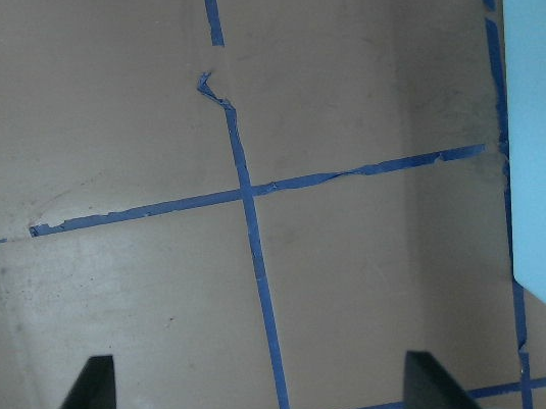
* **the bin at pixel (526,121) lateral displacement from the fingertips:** 24.6 cm right
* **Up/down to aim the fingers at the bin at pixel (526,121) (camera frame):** up
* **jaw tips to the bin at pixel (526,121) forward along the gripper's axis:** 24.8 cm
